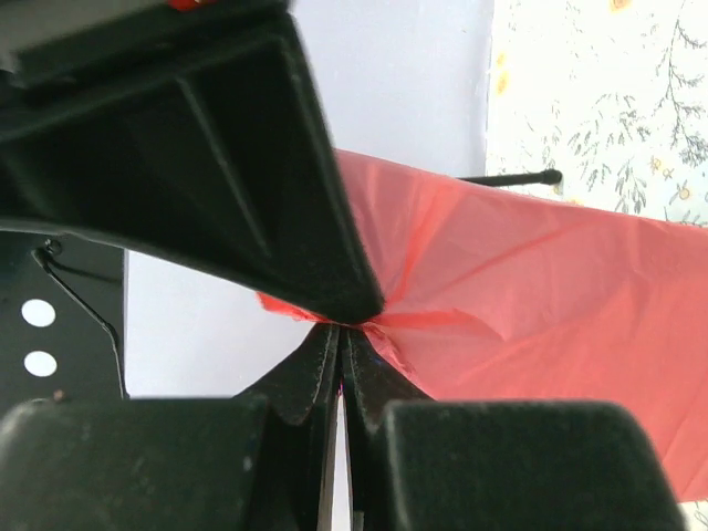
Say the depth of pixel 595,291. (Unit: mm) 172 mm
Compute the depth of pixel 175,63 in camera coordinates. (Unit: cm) 8.2 cm
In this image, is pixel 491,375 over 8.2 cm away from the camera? Yes
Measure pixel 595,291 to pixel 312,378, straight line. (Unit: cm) 13.7 cm
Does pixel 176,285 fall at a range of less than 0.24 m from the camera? No
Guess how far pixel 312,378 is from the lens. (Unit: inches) 3.4 in
